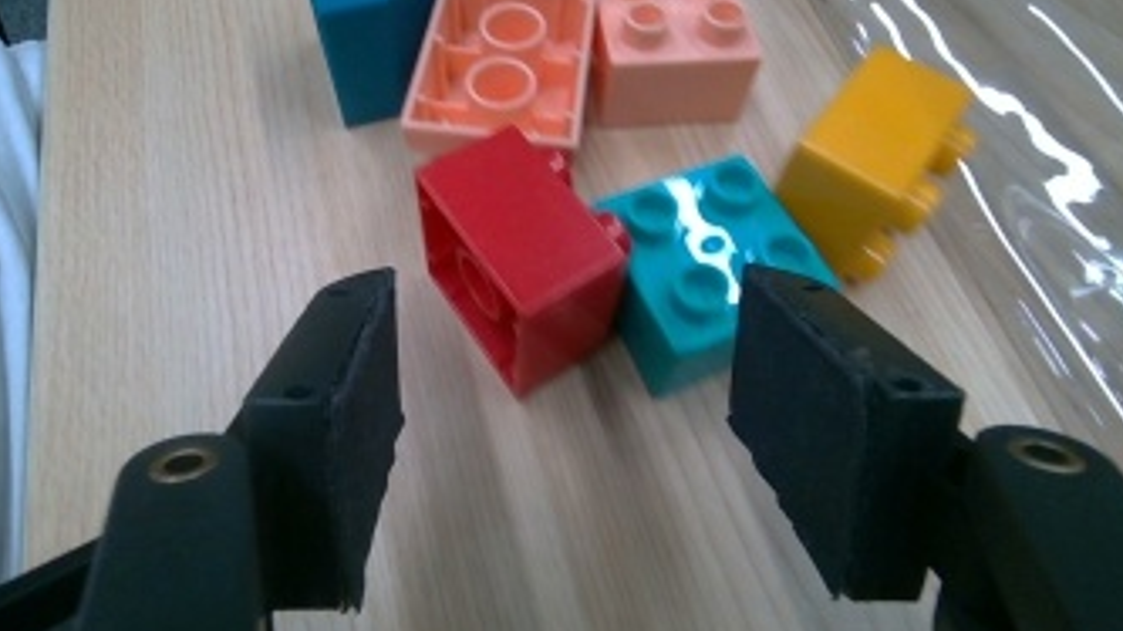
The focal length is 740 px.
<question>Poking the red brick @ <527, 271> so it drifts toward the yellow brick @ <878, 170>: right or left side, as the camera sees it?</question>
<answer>Left</answer>
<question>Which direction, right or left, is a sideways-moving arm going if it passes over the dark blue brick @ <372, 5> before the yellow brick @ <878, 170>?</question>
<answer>Right</answer>
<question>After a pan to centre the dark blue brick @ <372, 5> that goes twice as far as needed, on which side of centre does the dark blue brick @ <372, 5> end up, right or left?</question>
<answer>Right</answer>
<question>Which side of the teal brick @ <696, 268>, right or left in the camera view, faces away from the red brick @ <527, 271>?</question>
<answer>Right</answer>
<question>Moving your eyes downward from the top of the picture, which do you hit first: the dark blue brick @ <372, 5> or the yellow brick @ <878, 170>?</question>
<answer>The dark blue brick</answer>
